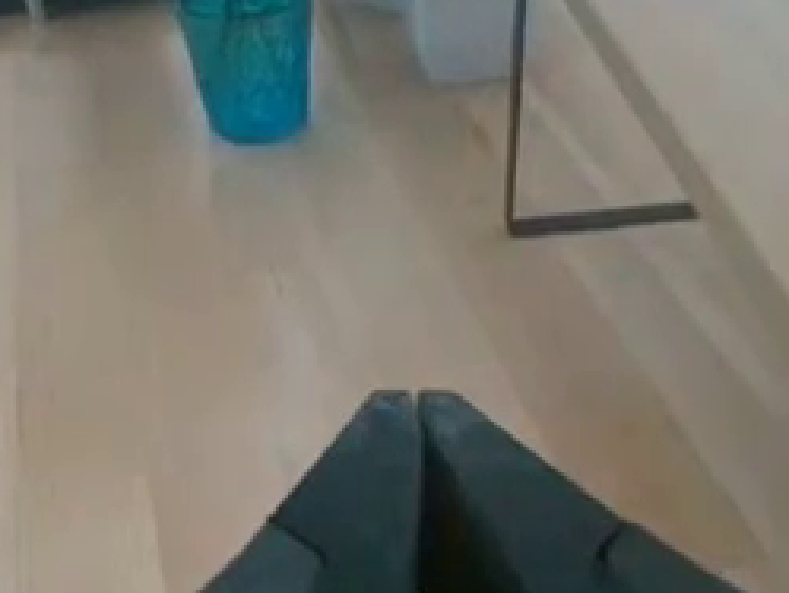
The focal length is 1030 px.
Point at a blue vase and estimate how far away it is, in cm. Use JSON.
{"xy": [245, 7], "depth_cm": 50.8}
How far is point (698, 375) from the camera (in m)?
0.39
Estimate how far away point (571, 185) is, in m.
0.49
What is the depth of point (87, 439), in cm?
38.4
